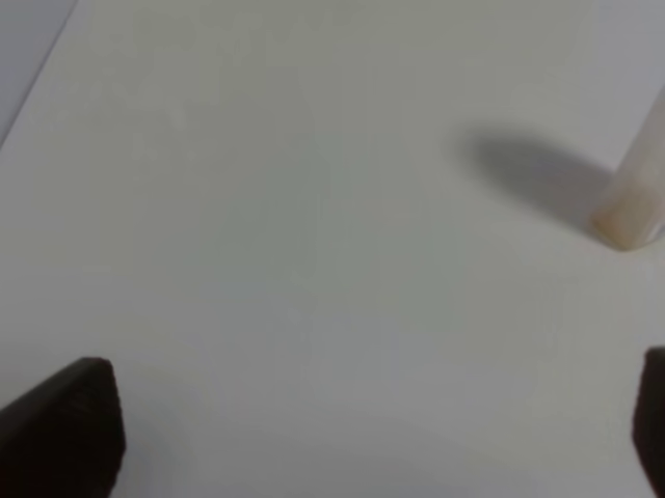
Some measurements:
Give the depth of the surface at 219,419 relative to the camera. I need it in meters.
0.313 m
Give the depth of the surface at 371,392 relative to the camera. I need it in meters.
0.323 m
Give the depth of the surface at 553,301 relative to the camera. I need it in meters.
0.361 m
Give the depth of the surface at 217,322 relative to the camera. I need it in meters.
0.349 m
Give the depth of the surface at 55,209 relative to the camera. I need it in meters.
0.401 m
Give the depth of the surface at 333,95 relative to the camera. I need it in meters.
0.479 m
